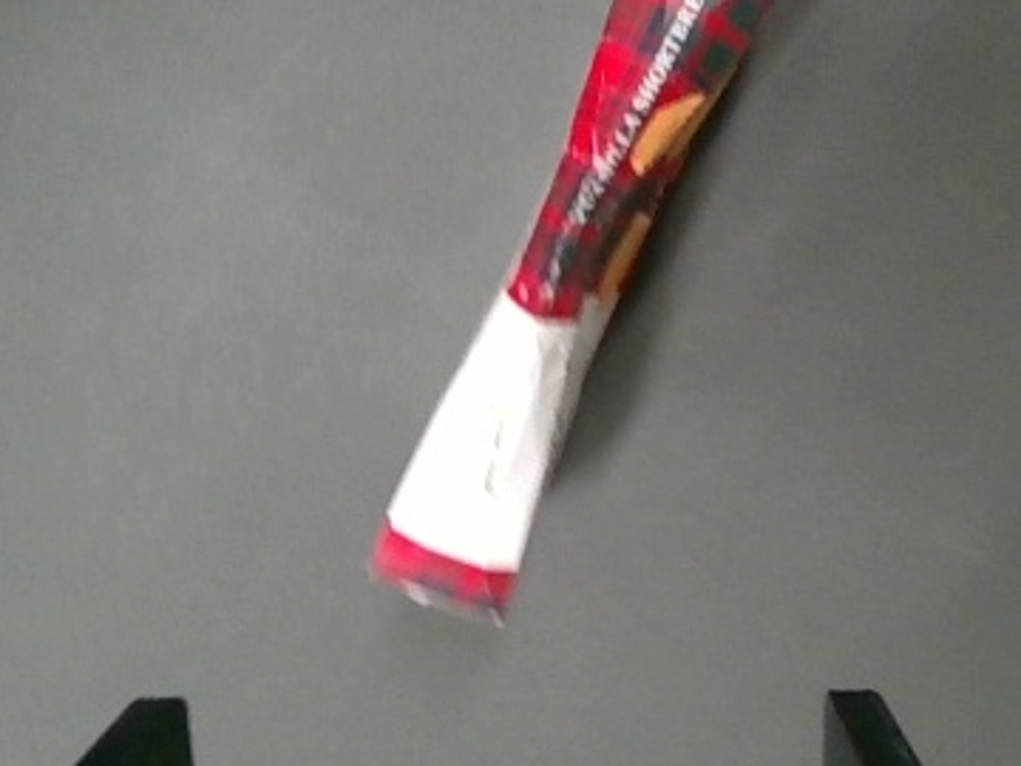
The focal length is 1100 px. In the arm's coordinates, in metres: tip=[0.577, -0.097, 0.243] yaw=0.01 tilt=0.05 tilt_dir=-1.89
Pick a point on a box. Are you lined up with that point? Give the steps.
Box: at (588, 239)
Spot straight below the gripper: (542, 428)
Error right in the picture: about 0.014 m
Error up in the picture: about 0.053 m
Picture right, in the arm's axes = (cos(yaw), sin(yaw)) = (cos(0.01), sin(0.01)) = (1.000, 0.010)
Picture up, in the arm's axes = (-sin(yaw), cos(yaw)) = (-0.010, 1.000)
Move = error right * picture right + error up * picture up = 0.014 * (1.000, 0.010) + 0.053 * (-0.010, 1.000) = (0.013, 0.053) m
Target = tip + move = (0.577, -0.097) + (0.013, 0.053) = (0.590, -0.044) m
Length of the move = sqrt(0.013^2 + 0.053^2) = 0.055 m
Lined up (within 0.02 m)? 0.055 >= 0.02, so no
